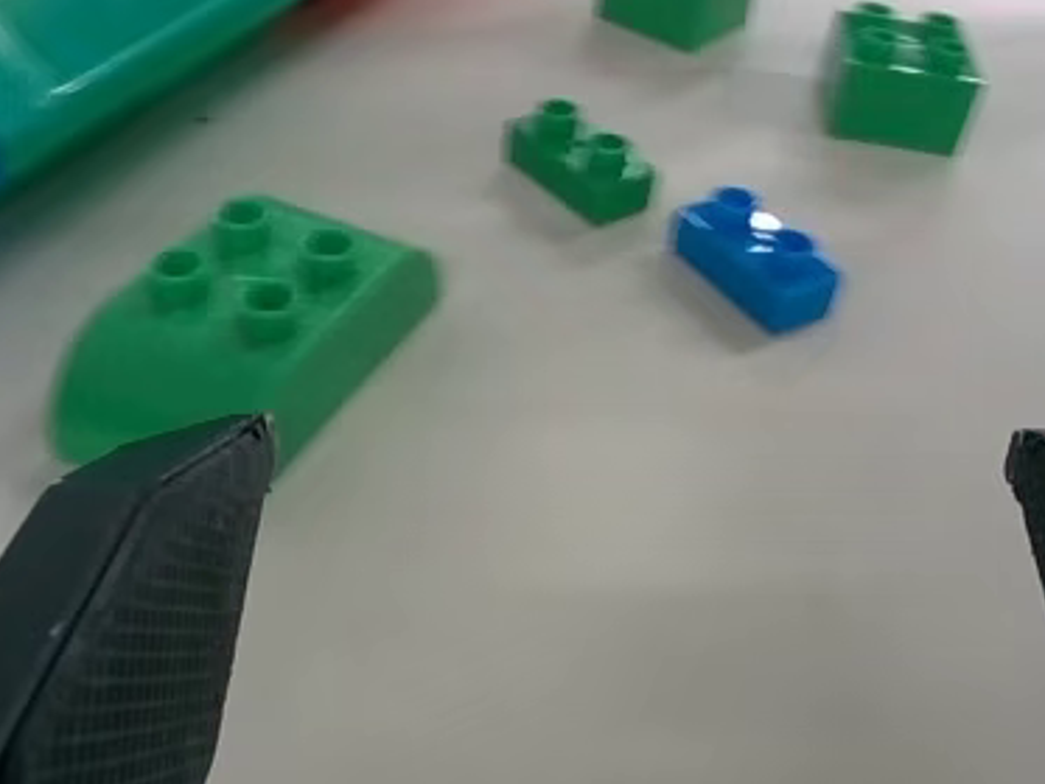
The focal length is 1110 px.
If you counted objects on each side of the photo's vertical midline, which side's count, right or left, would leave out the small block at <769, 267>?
Left
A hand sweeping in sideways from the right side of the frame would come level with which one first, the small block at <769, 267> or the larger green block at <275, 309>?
The small block
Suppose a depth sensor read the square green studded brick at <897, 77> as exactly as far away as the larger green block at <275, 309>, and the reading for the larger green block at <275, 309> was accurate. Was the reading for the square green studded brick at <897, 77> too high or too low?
Too low
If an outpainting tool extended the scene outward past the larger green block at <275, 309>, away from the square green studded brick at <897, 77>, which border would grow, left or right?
Left
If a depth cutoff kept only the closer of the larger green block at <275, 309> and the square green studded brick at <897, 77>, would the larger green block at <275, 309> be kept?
Yes
